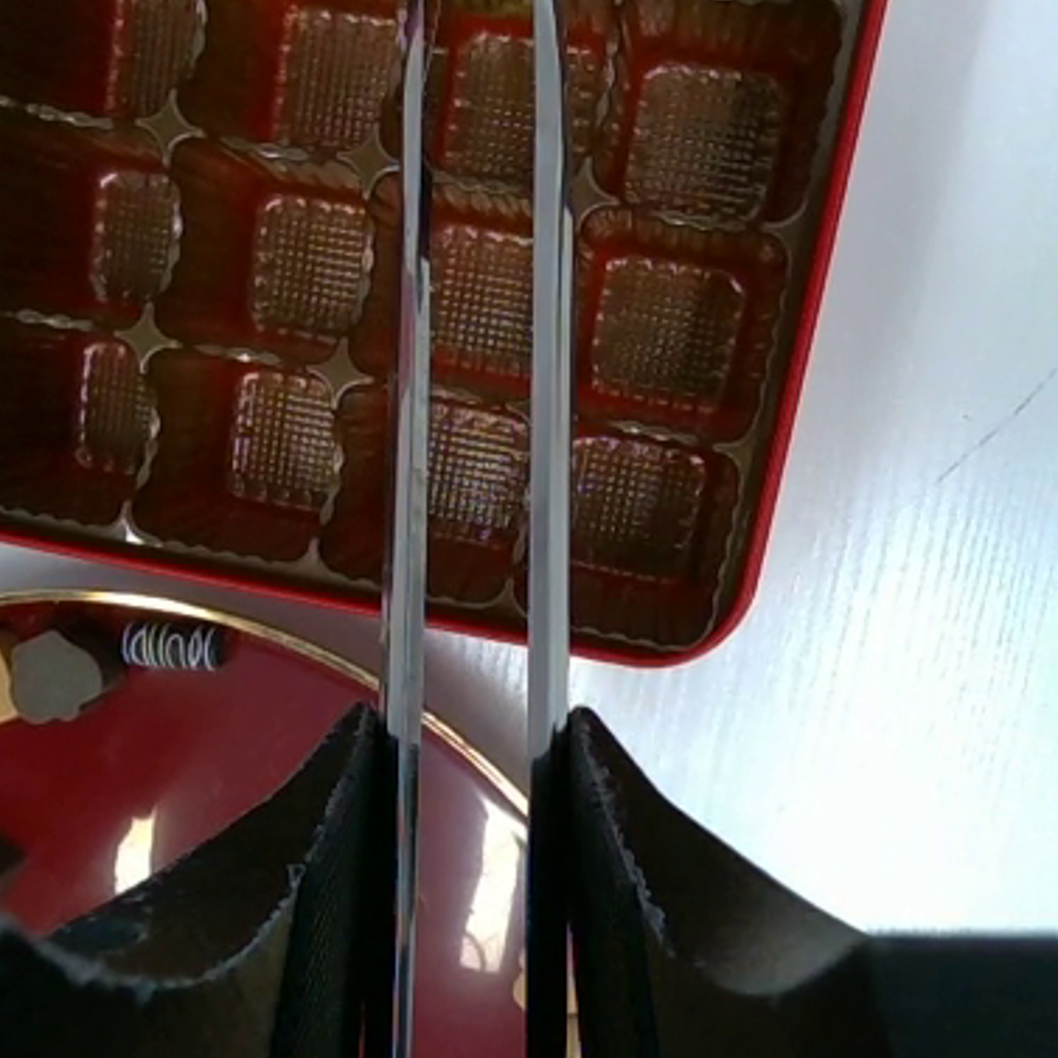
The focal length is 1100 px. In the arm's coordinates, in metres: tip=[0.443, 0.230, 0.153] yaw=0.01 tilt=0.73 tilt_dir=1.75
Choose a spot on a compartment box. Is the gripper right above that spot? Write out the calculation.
Compartment box: pixel (293, 262)
Going straight down, the gripper lands at: (535, 626)
Offset right in the picture ≈ -0.065 m
Offset up in the picture ≈ 0.080 m
Picture right, in the arm's axes = (cos(yaw), sin(yaw)) = (cos(0.01), sin(0.01)) = (1.000, 0.010)
Picture up, in the arm's axes = (-sin(yaw), cos(yaw)) = (-0.010, 1.000)
Move = offset right × picture right + offset up × picture up = -0.065 × (1.000, 0.010) + 0.080 × (-0.010, 1.000) = (-0.066, 0.079) m
Target = tip + move = (0.443, 0.230) + (-0.066, 0.079) = (0.377, 0.309) m
Length of the move = √((-0.066)² + 0.079²) = 0.103 m
Lined up (within 0.02 m)? 0.103 ≥ 0.02, so no
